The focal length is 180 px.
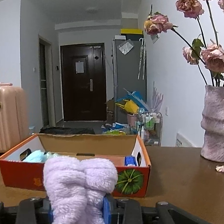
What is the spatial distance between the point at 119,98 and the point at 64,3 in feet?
7.46

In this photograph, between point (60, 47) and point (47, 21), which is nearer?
point (47, 21)

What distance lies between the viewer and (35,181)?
340 mm

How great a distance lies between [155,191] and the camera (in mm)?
360

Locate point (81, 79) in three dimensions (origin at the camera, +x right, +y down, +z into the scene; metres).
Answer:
(-0.798, -0.907, 4.849)

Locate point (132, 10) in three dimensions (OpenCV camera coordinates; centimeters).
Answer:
(50.6, -211.9, 335.7)

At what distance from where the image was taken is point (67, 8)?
3472mm

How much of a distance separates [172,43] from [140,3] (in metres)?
1.93

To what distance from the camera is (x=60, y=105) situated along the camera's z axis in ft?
15.73

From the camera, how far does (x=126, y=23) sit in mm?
3566

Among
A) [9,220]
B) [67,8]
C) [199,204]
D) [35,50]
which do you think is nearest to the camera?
[9,220]

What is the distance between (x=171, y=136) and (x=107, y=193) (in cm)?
171.2

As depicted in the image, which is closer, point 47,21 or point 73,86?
point 47,21

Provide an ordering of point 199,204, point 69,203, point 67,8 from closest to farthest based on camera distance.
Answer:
1. point 69,203
2. point 199,204
3. point 67,8

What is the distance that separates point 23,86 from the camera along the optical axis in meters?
2.70

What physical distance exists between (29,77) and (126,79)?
5.485 feet

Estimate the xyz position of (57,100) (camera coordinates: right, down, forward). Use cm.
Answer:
(-139.0, -32.0, 454.7)

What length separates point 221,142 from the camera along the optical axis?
517 millimetres

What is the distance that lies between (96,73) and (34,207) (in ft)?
16.05

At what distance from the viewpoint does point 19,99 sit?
23.14 inches

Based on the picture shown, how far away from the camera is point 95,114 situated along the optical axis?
4985mm

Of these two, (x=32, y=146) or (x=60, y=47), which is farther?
(x=60, y=47)

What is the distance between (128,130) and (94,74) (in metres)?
2.48
